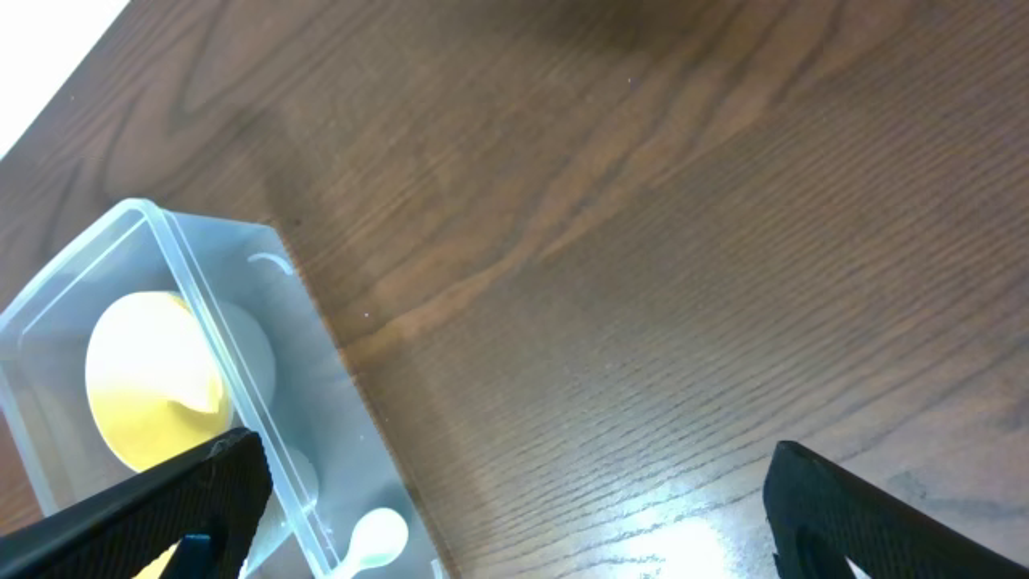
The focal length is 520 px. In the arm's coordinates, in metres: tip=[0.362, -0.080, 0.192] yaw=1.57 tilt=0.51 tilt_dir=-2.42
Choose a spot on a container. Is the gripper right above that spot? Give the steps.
Container: at (113, 259)
Where the gripper would land: (639, 333)
Offset right in the picture: about -0.299 m
Offset up in the picture: about 0.038 m
Picture right, in the arm's axes = (cos(yaw), sin(yaw)) = (cos(1.57), sin(1.57)) = (0.001, 1.000)
Picture up, in the arm's axes = (-sin(yaw), cos(yaw)) = (-1.000, 0.001)
Move = offset right * picture right + offset up * picture up = -0.299 * (0.001, 1.000) + 0.038 * (-1.000, 0.001) = (-0.038, -0.299) m
New position = tip + move = (0.362, -0.080) + (-0.038, -0.299) = (0.324, -0.379) m
Distance to move = sqrt((-0.038)^2 + (-0.299)^2) = 0.301 m
Lined up (within 0.02 m)? 0.301 >= 0.02, so no
